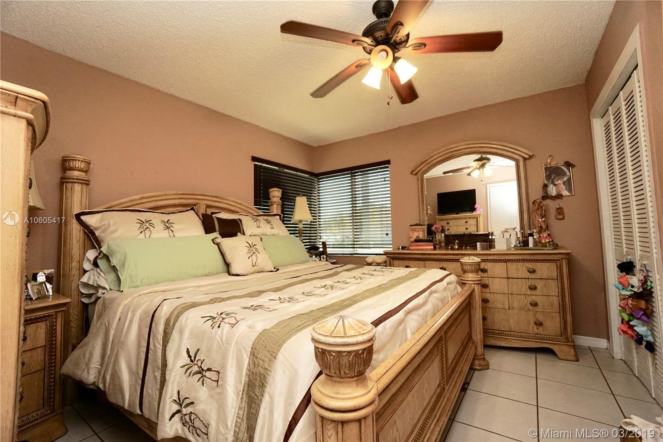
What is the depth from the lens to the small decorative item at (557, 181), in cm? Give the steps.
Edge pixels: (562, 163), (562, 196)
True span across the line of sight ≈ 32.4 cm
Span in the image = 196 - 163 = 33 px
Focal length ≈ 280 px
Distance = focal length * true span / span in the image = 280 * 32.4 / 33 = 274.9 cm
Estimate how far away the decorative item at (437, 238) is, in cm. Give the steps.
Edge pixels: (437, 224), (440, 249)
True span across the line of sight ≈ 28.4 cm
Span in the image = sqrt((440 - 437)^2 + (249 - 224)^2) = 25 px
Distance = focal length * true span / span in the image = 280 * 28.4 / 25 = 318.1 cm
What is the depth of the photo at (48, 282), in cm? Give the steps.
Edge pixels: (50, 269), (50, 296)
True span across the line of sight ≈ 17.8 cm
Span in the image = 296 - 269 = 27 px
Distance = focal length * true span / span in the image = 280 * 17.8 / 27 = 184.6 cm
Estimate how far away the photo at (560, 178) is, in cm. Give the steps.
Edge pixels: (563, 163), (563, 196)
True span across the line of sight ≈ 32.0 cm
Span in the image = 196 - 163 = 33 px
Distance = focal length * true span / span in the image = 280 * 32.0 / 33 = 271.5 cm
